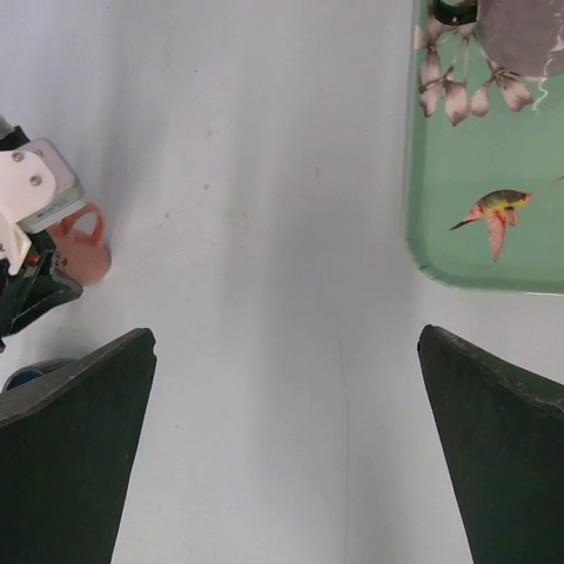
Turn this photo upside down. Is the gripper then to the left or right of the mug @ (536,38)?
right

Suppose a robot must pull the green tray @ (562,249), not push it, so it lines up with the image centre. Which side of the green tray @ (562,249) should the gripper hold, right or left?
left

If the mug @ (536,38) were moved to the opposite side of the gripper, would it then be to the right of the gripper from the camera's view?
no

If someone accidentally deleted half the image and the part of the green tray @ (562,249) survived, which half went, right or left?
left

